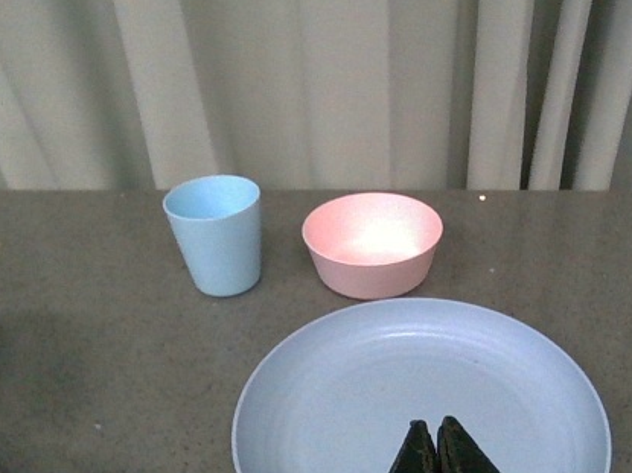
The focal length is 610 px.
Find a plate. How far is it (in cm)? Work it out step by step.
Position in the image: (328, 405)
Edges: (234, 452), (602, 405)
Size in the image = sqrt((602 - 234)**2 + (452 - 405)**2) = 371 px
Real size ~ 22.1 cm
Distance = focal length * real size / size in the image = 610 * 22.1 / 371 = 36.3 cm
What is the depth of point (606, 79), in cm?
60.2
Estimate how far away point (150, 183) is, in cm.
69.9
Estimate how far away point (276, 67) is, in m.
0.621
